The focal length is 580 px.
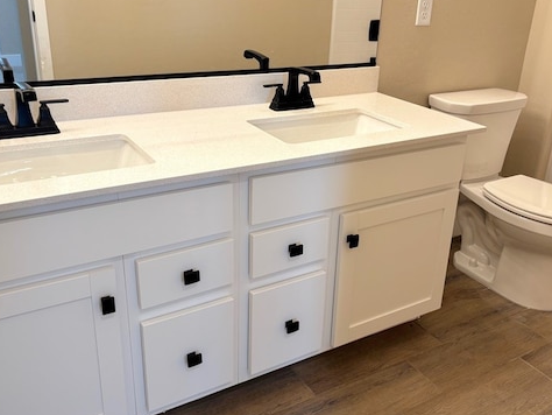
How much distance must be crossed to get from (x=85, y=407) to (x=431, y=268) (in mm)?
1205

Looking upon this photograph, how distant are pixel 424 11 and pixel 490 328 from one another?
1302mm

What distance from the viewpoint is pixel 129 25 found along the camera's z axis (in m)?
1.72

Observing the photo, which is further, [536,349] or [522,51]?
[522,51]

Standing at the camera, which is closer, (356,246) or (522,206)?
(356,246)

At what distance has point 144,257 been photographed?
1.43 m

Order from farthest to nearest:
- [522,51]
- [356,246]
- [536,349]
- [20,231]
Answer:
1. [522,51]
2. [536,349]
3. [356,246]
4. [20,231]

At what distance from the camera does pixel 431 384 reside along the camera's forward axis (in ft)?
6.41

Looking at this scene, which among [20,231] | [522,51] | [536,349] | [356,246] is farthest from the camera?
[522,51]

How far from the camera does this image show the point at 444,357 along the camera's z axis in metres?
2.09

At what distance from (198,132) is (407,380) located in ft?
3.59

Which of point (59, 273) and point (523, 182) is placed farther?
point (523, 182)

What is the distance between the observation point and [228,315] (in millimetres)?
1641

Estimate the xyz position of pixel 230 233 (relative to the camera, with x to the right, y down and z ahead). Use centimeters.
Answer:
(-12, 7, 155)

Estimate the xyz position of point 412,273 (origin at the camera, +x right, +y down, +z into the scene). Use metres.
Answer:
(0.48, 0.23, 1.99)

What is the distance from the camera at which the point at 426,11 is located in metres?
2.31

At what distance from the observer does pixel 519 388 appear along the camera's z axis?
194cm

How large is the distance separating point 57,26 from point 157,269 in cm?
76

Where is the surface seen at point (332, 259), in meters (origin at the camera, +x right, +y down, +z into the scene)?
(0.18, 0.16, 1.78)

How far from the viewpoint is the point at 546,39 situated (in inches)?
103

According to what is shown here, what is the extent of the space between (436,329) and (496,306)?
0.36 m

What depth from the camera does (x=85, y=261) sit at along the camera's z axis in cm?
135

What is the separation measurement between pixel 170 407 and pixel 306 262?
565 millimetres
